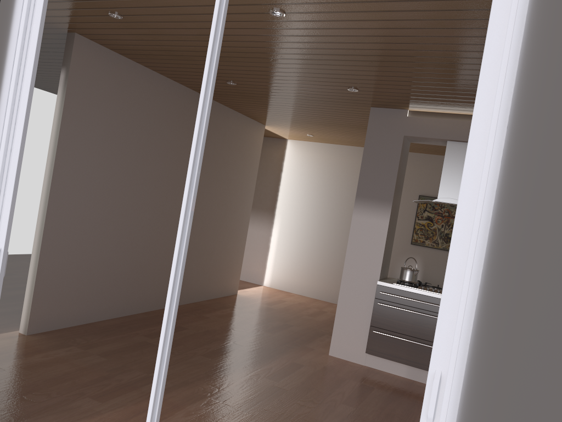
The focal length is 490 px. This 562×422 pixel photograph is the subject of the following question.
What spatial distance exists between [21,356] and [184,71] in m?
3.02

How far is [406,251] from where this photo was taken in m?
7.85

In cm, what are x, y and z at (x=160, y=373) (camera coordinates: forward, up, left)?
(202, -67, 50)

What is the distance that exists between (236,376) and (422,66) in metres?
2.92

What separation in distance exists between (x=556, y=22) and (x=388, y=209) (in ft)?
12.1

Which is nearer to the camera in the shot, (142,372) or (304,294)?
(142,372)

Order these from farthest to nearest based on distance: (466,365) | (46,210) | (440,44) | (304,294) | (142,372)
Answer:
(304,294), (46,210), (142,372), (440,44), (466,365)

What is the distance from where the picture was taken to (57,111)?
170 inches

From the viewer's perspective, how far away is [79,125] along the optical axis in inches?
176

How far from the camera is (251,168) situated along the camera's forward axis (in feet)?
24.6

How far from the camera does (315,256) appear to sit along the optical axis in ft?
27.8

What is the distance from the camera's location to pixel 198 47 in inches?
161

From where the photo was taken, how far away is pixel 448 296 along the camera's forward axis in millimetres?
1578

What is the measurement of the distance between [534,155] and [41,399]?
3208 mm

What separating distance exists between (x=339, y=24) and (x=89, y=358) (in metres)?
3.23

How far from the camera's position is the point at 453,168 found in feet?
16.1

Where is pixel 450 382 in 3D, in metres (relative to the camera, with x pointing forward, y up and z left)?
(1.53, -0.54, -0.53)

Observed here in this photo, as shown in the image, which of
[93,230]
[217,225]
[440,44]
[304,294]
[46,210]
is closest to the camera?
[440,44]

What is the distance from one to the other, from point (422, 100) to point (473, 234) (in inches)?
132

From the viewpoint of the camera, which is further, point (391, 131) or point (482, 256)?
point (391, 131)

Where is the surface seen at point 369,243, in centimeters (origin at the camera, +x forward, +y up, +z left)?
(514, -34, -93)

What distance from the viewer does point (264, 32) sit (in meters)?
3.46

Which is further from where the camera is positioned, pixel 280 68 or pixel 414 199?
pixel 414 199
